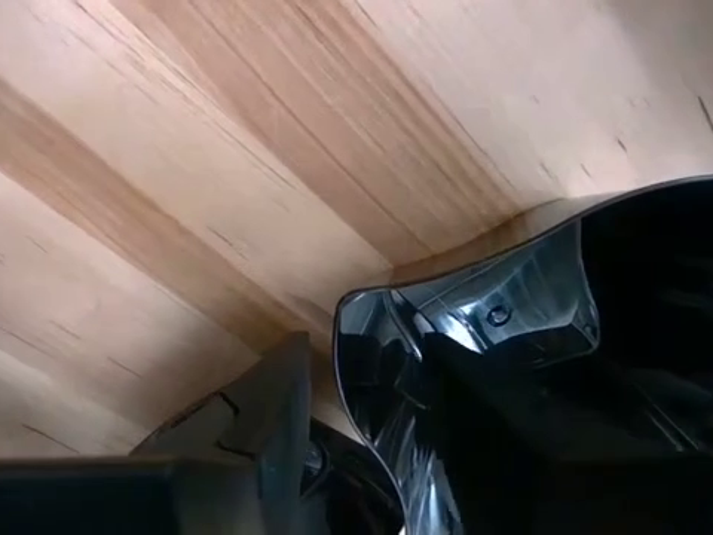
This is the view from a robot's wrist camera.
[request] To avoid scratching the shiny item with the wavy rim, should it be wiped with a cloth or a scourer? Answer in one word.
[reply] Cloth
[request] Which of the glossy black scalloped mini plate seen at (585, 327) and the point at (17, 182) is at the front, depth-wise?
[reply] the point at (17, 182)
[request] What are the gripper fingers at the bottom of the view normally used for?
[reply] Grasping and holding things
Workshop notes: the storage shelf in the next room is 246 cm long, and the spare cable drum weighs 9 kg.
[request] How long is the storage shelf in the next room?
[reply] 246 cm
[request] I'd like the distance from the camera to the point at (198, 373). No need to be exact. Spell it out.
[reply] thirteen centimetres
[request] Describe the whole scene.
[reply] A glossy black item with a wavy rim sits on a pale wooden surface with darker brown bands and visible grain. Dark gripper fingers reach in from the bottom, and the shiny item catches bright reflections.
